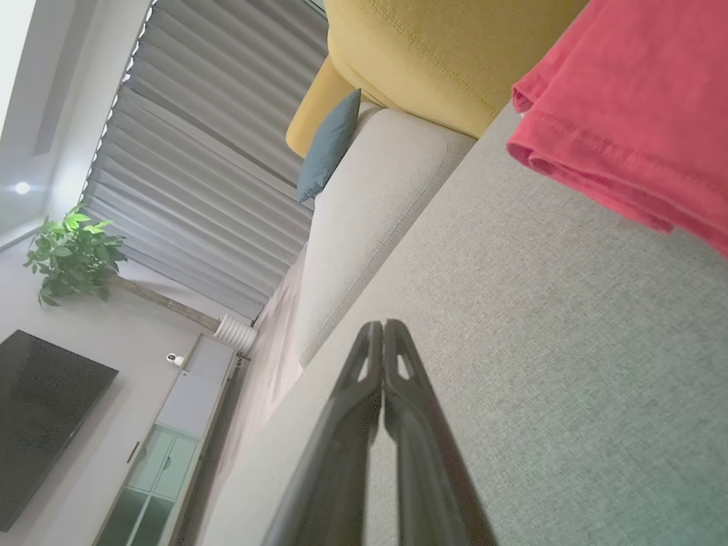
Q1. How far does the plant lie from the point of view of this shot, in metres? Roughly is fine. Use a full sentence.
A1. The depth of the plant is 3.1 meters.

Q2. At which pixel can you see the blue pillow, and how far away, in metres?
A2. (330, 144), 1.7 meters

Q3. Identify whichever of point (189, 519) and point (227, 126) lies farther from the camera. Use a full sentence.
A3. Given point (189, 519) and point (227, 126), the farther one from the lens is point (227, 126).

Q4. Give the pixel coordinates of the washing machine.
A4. I can't see the washing machine here.

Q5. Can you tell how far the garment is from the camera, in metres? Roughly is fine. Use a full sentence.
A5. The depth at the garment is 0.1 meters.

